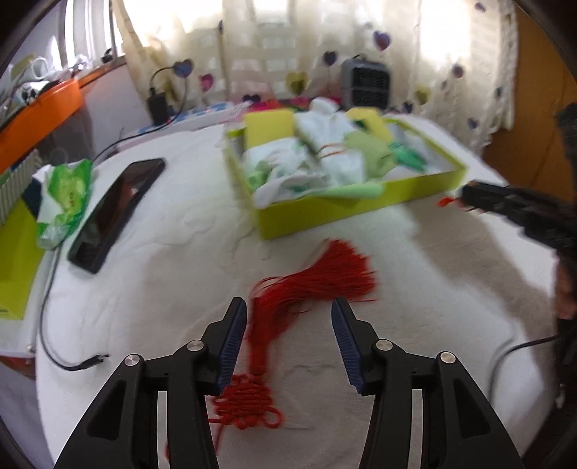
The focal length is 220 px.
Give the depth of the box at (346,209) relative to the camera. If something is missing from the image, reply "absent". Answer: ~7.0 inches
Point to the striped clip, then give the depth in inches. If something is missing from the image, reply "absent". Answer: absent
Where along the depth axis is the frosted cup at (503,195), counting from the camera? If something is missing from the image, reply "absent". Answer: absent
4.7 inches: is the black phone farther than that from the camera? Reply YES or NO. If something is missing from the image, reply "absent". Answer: YES
